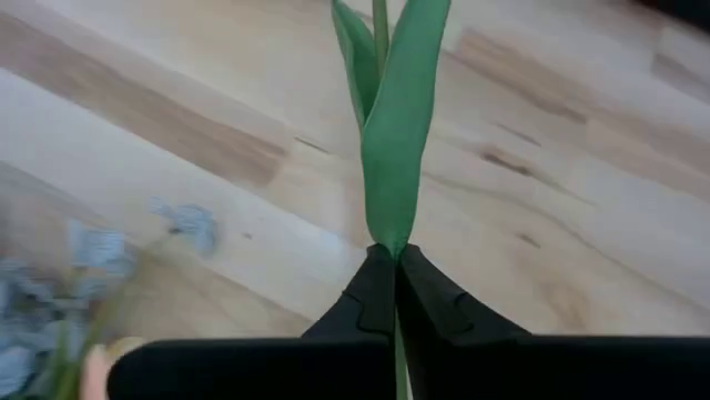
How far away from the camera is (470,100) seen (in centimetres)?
21.3

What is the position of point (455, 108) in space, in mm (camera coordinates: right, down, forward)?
(57, -56, 211)

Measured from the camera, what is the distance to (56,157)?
19.3 cm

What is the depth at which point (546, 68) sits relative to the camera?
0.221m

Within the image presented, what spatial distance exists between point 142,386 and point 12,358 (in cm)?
15.5

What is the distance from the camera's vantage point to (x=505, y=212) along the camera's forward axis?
19.8 cm

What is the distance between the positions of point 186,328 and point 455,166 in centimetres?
16.6

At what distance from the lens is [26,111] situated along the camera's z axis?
0.198m

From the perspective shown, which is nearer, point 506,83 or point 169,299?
point 169,299

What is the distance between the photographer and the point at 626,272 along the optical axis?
0.636 feet

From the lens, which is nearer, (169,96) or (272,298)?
(272,298)

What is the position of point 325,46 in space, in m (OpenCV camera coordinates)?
(-0.021, -0.095, 0.217)

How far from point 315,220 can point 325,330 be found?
0.444 feet

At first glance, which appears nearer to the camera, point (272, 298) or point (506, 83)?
point (272, 298)

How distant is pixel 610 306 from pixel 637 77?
0.475 feet

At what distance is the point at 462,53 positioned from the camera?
22.0 cm

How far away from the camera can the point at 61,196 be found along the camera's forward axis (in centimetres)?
18.8

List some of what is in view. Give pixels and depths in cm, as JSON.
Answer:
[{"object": "tulip sprig", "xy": [397, 135], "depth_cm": 10.4}]
